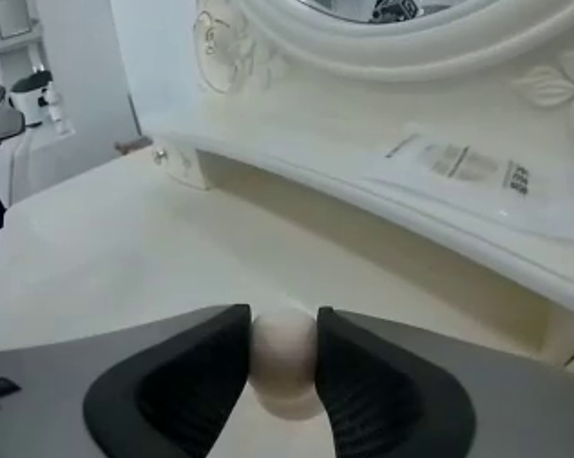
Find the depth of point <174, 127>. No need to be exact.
324 mm
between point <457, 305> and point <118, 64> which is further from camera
point <118, 64>
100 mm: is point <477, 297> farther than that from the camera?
yes
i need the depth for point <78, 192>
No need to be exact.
402 mm
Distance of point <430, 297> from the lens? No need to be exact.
201 mm
